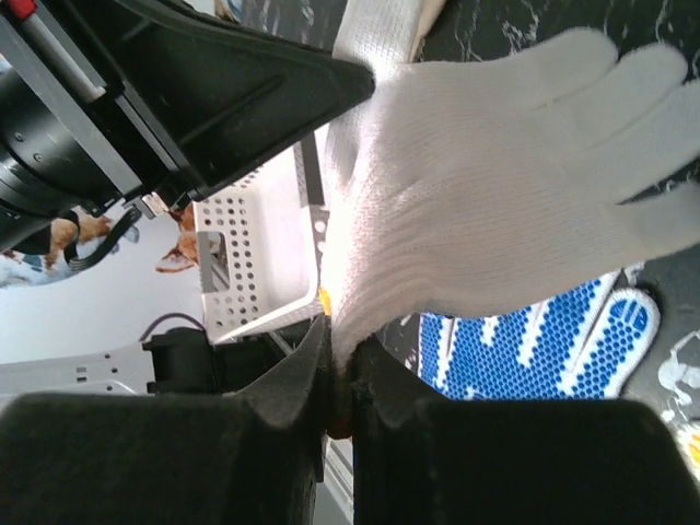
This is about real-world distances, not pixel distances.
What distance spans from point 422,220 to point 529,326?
14.5 cm

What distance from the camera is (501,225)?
0.14 meters

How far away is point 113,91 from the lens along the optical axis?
151mm

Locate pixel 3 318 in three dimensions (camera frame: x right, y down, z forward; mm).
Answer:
(-540, 80, 660)

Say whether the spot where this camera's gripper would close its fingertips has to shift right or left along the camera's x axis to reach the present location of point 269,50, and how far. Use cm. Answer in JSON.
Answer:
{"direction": "left", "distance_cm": 2.8}

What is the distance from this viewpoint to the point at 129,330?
77.2 cm

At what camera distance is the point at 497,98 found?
0.559 feet

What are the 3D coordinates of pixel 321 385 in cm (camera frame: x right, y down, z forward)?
(-0.6, 2.3, 8.4)

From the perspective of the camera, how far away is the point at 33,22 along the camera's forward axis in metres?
0.14

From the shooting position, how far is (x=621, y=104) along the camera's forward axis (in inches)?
7.46

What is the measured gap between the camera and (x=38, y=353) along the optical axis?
702 millimetres

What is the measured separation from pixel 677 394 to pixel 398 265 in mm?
158

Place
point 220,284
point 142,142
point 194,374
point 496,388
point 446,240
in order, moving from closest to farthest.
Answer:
point 446,240
point 142,142
point 496,388
point 194,374
point 220,284

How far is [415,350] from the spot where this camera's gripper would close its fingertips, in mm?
194

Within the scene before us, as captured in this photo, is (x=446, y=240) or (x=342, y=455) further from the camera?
(x=342, y=455)

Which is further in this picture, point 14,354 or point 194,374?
point 14,354

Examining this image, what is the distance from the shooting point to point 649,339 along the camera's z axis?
0.627 feet

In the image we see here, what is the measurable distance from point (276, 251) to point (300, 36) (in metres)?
0.25

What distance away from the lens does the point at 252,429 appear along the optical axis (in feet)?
0.10

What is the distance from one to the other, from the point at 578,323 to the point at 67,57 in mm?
247

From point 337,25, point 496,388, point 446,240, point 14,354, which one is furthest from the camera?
point 14,354

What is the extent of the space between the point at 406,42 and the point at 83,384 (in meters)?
0.43

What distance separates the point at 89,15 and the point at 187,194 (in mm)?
68

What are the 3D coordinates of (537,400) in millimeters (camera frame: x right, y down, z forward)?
(15, 10, 33)

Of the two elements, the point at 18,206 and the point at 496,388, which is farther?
the point at 496,388

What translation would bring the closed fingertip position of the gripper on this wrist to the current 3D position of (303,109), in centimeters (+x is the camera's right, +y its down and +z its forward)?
(-1.7, -8.3, 2.4)

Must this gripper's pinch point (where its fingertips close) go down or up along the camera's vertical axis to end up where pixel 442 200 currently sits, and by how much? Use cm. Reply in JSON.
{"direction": "up", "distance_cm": 4.0}
